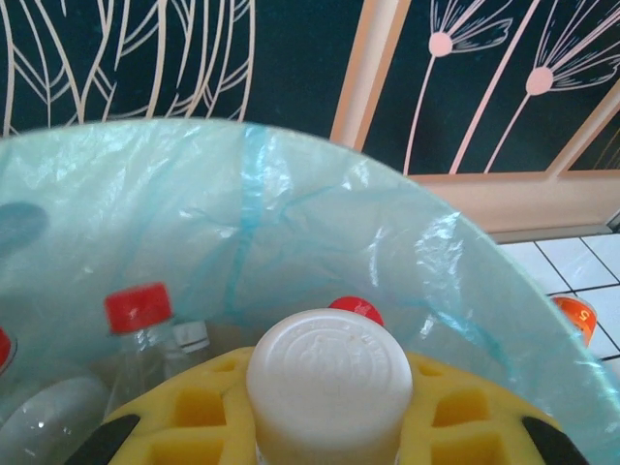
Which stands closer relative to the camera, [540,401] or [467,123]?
[540,401]

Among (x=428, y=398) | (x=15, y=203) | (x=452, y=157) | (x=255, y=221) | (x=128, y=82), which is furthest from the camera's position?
(x=452, y=157)

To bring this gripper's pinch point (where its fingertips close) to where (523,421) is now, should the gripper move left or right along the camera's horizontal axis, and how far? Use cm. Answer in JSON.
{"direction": "right", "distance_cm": 3.5}

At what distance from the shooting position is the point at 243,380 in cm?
8.1

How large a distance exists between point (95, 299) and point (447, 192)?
18.42 inches

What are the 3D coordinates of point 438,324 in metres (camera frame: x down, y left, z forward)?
(0.040, -0.058, 0.169)

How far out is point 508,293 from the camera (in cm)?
14.7

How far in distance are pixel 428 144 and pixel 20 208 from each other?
41.5 centimetres

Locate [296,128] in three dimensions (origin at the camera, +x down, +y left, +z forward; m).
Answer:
(-0.111, 0.012, 0.401)

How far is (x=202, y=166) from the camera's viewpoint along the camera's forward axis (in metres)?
0.18

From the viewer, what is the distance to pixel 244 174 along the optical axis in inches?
7.41

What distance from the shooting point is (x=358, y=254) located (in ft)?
0.62

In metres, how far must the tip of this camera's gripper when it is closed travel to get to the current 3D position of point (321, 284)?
0.11

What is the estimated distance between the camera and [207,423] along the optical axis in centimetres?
7.5

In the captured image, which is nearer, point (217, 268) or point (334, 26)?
point (217, 268)

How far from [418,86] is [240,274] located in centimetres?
29.4

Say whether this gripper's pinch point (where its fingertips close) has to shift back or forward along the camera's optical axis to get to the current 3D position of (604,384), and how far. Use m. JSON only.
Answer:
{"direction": "forward", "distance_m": 0.027}

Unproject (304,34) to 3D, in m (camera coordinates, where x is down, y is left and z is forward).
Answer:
(-0.173, 0.003, 0.329)

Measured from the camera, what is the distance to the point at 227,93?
0.35 meters

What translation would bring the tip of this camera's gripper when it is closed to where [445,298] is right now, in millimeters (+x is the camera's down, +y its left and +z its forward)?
(-6, -58, 72)

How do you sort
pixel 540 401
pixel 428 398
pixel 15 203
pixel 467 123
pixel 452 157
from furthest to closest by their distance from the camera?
pixel 452 157 → pixel 467 123 → pixel 15 203 → pixel 540 401 → pixel 428 398

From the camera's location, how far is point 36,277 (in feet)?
0.60

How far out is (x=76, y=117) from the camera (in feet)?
1.10

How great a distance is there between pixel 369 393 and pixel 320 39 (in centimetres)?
33.1

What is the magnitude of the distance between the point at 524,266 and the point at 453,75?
335mm

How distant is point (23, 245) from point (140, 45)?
0.20 meters

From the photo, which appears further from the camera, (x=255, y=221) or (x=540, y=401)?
(x=255, y=221)
